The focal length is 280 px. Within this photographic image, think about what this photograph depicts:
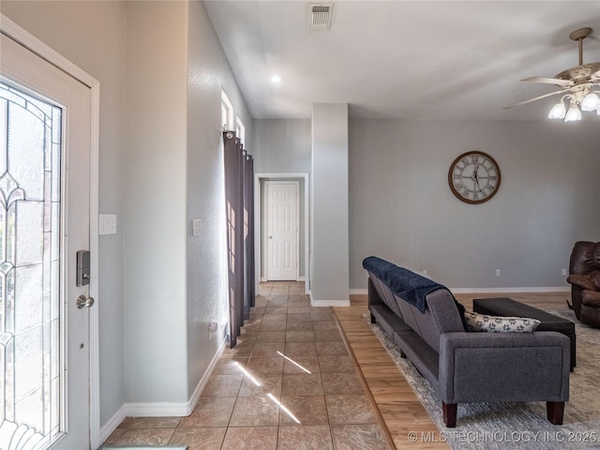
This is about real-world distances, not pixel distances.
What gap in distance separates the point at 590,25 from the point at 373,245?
349cm

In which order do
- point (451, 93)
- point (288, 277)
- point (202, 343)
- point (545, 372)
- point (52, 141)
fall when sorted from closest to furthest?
point (52, 141)
point (545, 372)
point (202, 343)
point (451, 93)
point (288, 277)

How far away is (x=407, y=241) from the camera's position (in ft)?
16.4

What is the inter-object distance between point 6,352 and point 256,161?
14.1 feet

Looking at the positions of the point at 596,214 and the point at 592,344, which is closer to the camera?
the point at 592,344

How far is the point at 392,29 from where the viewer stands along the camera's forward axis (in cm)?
256

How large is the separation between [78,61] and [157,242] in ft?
3.49

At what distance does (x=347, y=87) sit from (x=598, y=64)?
239 cm

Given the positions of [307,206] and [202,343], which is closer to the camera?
[202,343]

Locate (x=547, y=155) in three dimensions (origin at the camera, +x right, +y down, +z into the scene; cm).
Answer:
(439, -124, 504)

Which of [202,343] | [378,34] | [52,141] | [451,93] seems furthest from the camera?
[451,93]

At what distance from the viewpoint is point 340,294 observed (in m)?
4.30

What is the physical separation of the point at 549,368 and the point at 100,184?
2850 millimetres

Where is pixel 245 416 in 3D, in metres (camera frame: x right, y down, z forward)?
(-0.37, 1.29, 1.90)

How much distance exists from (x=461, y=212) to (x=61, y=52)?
544cm

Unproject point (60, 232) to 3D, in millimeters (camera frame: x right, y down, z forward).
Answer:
(-1187, 39, 1404)

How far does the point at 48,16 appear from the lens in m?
1.28

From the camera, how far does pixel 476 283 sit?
16.4ft

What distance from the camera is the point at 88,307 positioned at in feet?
5.12

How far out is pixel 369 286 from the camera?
11.3ft

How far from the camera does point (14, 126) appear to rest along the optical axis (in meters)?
1.18

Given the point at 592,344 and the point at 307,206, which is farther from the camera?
the point at 307,206

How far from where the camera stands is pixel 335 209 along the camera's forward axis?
4.30 meters
